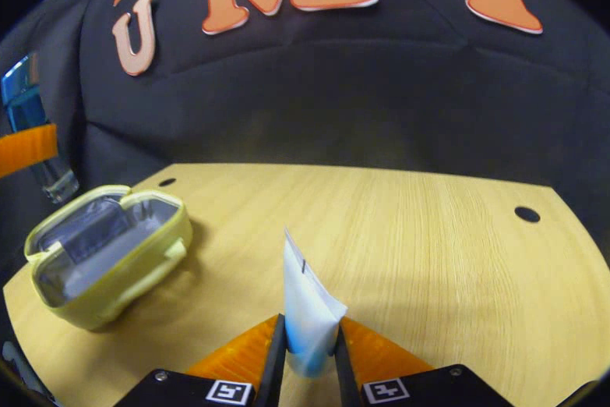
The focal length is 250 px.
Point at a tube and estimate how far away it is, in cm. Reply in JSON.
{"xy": [308, 312], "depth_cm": 11.8}
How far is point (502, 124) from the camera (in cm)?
34.3
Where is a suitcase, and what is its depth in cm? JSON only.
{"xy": [107, 257], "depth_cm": 33.1}
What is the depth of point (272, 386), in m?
0.073
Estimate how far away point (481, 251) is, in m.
0.289
